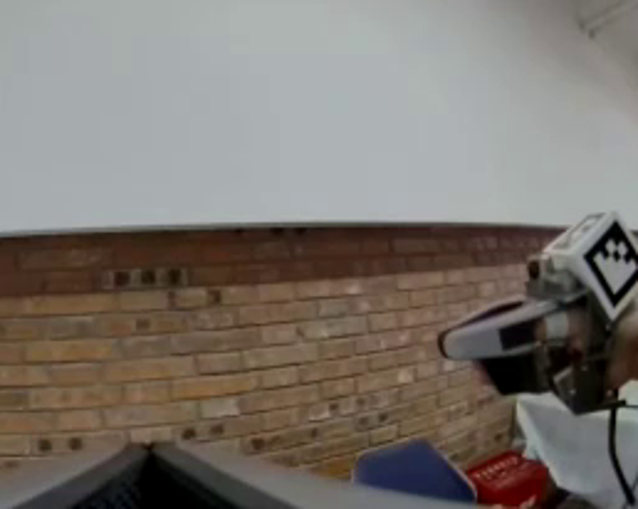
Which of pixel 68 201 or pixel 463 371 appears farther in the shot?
pixel 463 371

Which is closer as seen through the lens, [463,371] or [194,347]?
[194,347]

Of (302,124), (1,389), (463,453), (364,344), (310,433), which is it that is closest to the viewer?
(1,389)

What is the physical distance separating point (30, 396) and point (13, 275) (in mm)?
305

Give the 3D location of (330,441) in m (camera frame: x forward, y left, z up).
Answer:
(1.091, -0.063, -0.543)

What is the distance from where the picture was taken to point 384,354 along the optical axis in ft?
4.02

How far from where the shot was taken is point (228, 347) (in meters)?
0.94

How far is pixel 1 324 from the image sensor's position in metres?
0.63

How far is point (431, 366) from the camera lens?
1340 mm

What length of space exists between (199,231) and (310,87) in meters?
0.48

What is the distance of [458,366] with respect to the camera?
1420mm

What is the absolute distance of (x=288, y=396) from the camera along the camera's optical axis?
102.6 centimetres

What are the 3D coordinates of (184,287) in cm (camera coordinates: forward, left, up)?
(89.4, 32.8, -8.5)

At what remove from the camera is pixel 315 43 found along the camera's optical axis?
1.02m

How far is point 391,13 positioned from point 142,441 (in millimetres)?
1514

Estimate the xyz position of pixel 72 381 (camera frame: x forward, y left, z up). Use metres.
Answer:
(0.710, 0.549, -0.313)

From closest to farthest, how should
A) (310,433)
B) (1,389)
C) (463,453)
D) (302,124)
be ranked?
(1,389) → (302,124) → (310,433) → (463,453)

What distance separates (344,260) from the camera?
1176 mm

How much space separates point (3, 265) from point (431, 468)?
1286 mm

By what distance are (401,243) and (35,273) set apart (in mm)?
1107

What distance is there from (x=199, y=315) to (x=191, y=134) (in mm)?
447

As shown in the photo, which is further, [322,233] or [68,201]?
[322,233]

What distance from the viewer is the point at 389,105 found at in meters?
1.14
